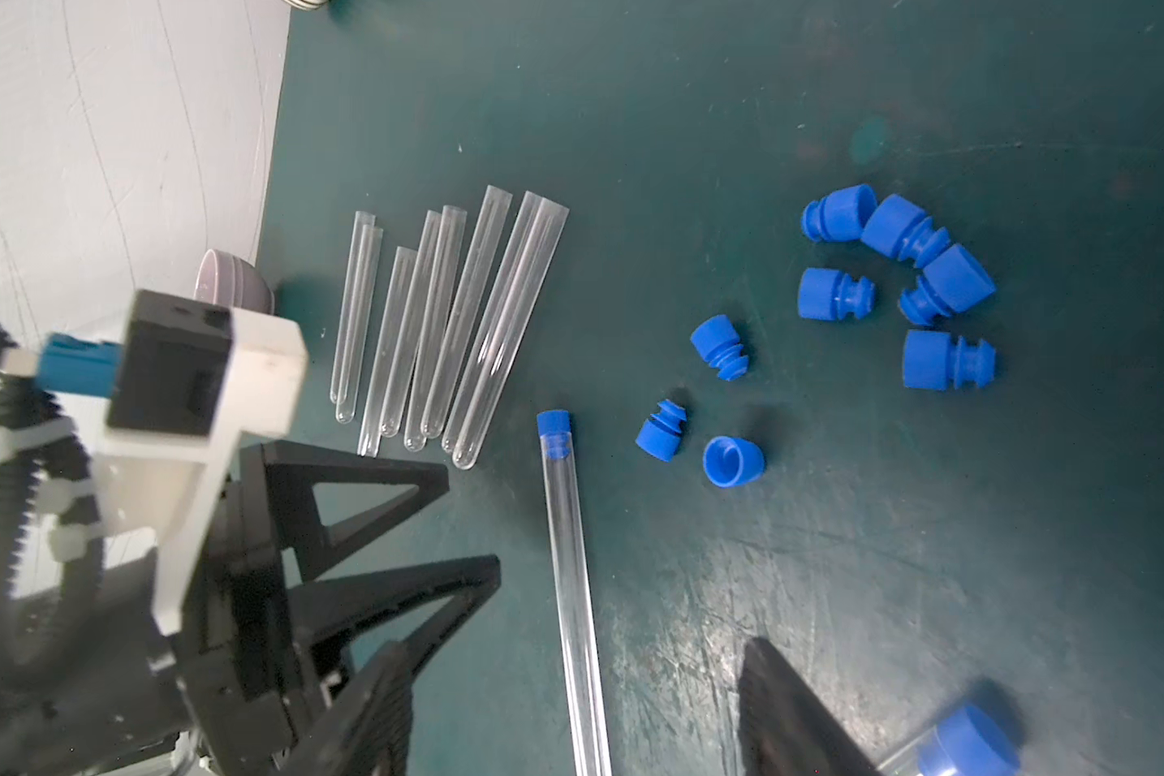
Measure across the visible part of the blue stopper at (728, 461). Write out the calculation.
Real size ≈ 2.1 cm
Edges: (703, 461), (765, 461)
Size in the image = 765 - 703 = 62 px
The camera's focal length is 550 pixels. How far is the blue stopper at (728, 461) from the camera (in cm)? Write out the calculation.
Depth = focal length · real size / size in the image = 550 · 2.1 / 62 = 18.6 cm
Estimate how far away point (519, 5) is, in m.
0.348
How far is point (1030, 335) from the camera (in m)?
0.151
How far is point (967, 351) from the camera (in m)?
0.152
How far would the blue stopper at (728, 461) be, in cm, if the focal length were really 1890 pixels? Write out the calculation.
Depth = focal length · real size / size in the image = 1890 · 2.1 / 62 = 64.0 cm
